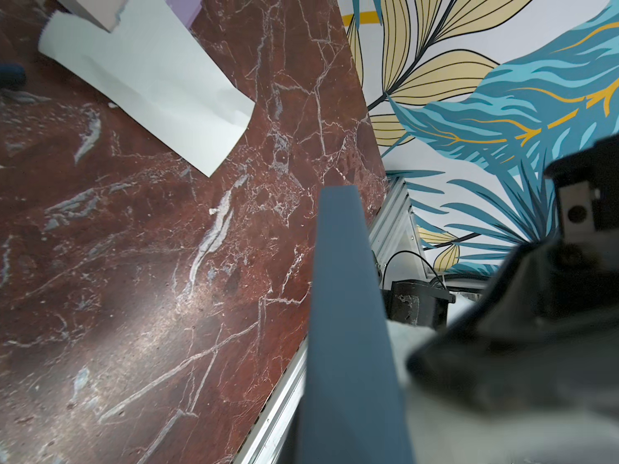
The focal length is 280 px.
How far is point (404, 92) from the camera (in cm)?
52.1
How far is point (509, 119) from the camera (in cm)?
46.6
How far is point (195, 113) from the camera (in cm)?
24.2
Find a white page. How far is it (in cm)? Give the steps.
Location: (148, 64)
Edges: (122, 109), (184, 26)
Span in the image = √((184 - 122)² + (109 - 26)²) = 104 px
True span ≈ 8.2 cm
Depth = focal length × true span / span in the image = 280 × 8.2 / 104 = 22.1 cm
